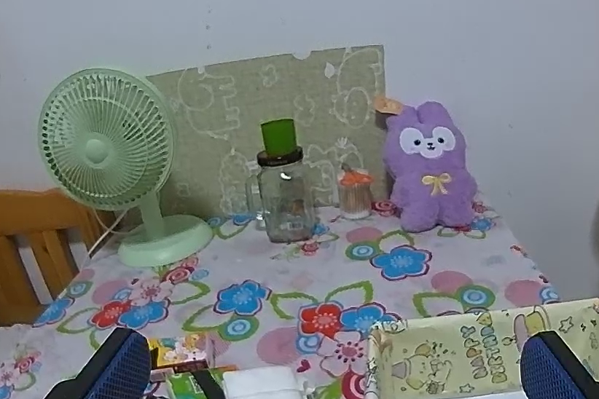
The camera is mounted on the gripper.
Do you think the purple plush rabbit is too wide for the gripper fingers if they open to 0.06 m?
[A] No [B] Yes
B

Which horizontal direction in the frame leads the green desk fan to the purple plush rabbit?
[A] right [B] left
A

